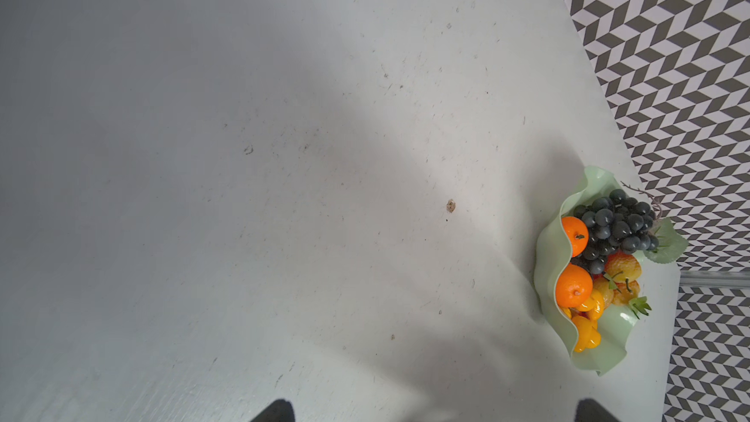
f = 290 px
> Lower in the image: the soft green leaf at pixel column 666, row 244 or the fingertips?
the fingertips
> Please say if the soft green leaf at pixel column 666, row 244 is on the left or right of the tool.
right
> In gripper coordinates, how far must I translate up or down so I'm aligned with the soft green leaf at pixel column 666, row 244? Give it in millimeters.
76 millimeters down
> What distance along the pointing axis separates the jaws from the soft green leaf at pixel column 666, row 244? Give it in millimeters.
255 millimeters
